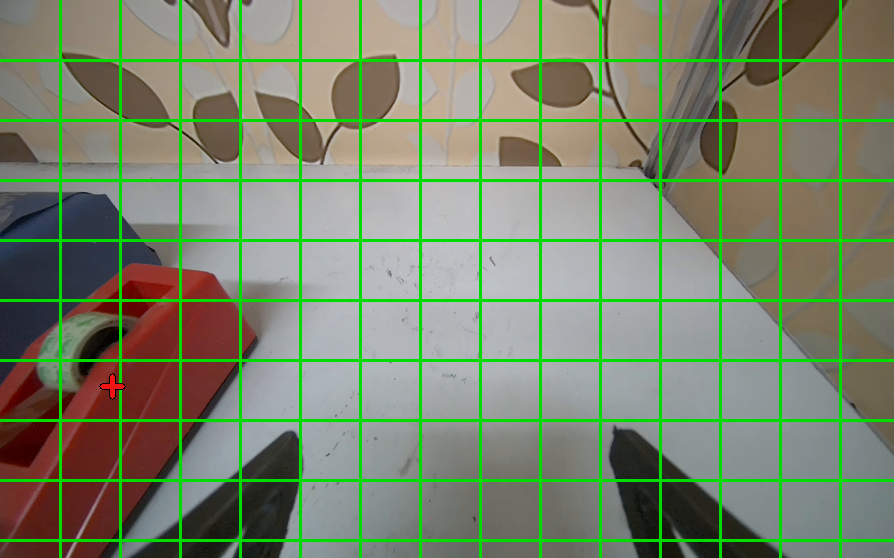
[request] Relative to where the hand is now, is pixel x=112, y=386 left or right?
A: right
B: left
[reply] B
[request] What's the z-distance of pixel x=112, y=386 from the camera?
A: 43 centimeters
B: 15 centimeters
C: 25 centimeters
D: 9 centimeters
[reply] B
